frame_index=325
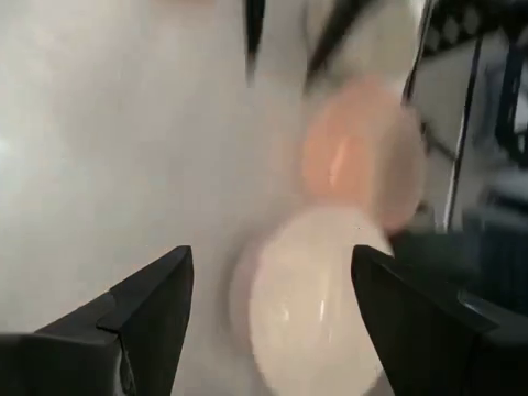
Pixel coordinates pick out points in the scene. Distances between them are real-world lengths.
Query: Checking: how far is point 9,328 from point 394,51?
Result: about 61.3 centimeters
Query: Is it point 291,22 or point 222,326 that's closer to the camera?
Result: point 222,326
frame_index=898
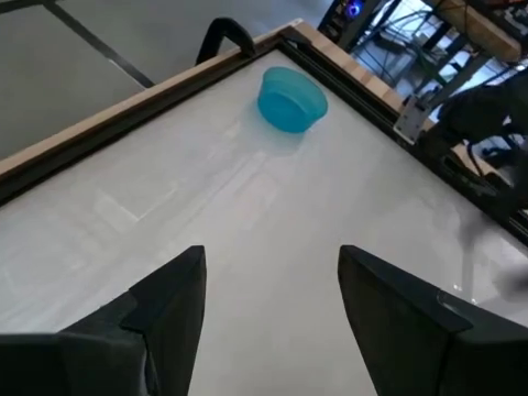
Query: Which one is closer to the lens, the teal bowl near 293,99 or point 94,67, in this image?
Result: the teal bowl near 293,99
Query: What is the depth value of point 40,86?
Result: about 136.4 centimeters
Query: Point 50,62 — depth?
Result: about 145.2 centimeters
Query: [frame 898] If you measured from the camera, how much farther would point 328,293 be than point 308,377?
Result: about 7.5 centimeters
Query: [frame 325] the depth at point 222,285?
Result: about 36.4 centimeters
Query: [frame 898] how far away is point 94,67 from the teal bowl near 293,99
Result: about 134.4 centimeters
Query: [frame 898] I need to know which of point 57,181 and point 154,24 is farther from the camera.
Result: point 154,24
